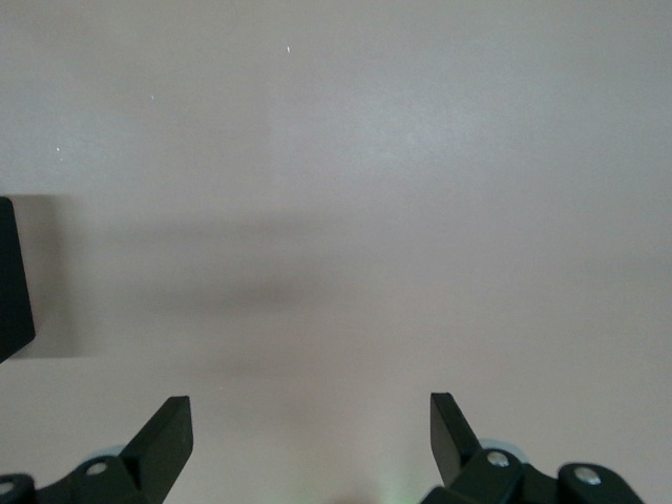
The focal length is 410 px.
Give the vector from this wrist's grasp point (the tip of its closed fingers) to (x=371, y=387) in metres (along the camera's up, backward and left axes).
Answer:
(-0.155, -0.484, -0.063)

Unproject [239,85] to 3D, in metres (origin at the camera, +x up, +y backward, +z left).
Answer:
(0.231, -0.556, 0.136)

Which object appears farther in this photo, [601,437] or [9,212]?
[601,437]

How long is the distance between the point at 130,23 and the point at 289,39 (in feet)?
0.701

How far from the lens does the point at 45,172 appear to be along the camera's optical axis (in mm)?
581

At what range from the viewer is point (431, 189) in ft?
1.913

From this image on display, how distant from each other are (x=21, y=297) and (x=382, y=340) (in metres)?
0.545

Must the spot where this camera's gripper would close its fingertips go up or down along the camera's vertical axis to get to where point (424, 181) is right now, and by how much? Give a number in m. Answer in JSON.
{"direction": "up", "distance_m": 0.163}

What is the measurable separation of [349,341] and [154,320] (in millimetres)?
303

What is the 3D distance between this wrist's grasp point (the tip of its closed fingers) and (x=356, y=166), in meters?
0.454

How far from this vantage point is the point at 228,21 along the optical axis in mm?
539

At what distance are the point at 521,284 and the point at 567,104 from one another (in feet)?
0.858

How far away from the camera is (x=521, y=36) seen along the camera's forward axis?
0.541 meters

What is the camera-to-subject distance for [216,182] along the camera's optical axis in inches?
22.95

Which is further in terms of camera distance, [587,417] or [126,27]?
[587,417]

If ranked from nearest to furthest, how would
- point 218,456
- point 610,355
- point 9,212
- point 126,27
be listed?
1. point 126,27
2. point 9,212
3. point 610,355
4. point 218,456

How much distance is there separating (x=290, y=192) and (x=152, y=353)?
0.336m

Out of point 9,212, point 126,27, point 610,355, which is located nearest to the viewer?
point 126,27

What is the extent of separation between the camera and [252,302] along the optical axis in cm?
62.0

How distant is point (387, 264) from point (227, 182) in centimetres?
26.2

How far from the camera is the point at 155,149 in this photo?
57.4cm

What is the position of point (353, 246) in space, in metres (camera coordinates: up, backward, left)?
(0.011, -0.601, -0.022)

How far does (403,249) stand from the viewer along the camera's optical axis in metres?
0.601

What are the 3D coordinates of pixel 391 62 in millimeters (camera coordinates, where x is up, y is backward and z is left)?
(259, -549, -71)

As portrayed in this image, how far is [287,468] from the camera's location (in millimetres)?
679

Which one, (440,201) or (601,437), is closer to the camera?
(440,201)

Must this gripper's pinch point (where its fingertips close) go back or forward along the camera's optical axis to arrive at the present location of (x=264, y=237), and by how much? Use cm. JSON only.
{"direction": "forward", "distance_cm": 43.5}
